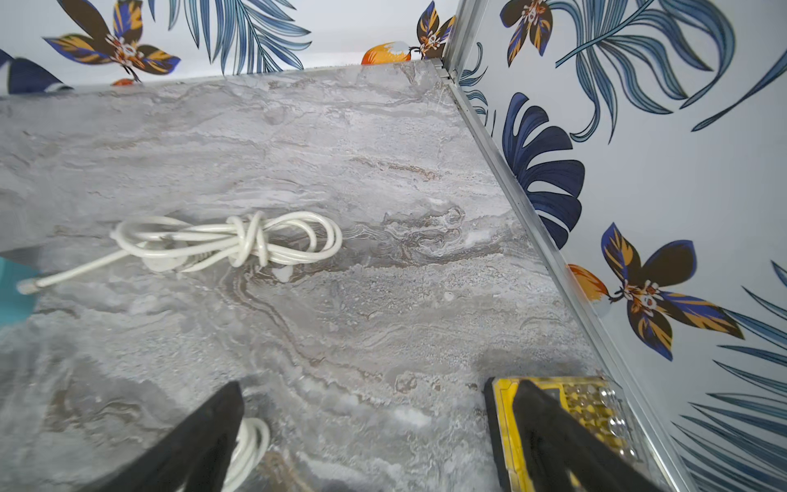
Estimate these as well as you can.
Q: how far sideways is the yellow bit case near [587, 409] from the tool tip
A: Right 7in
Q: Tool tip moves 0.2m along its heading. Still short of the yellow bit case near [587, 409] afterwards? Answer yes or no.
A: No
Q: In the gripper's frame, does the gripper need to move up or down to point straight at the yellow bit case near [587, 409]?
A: Down
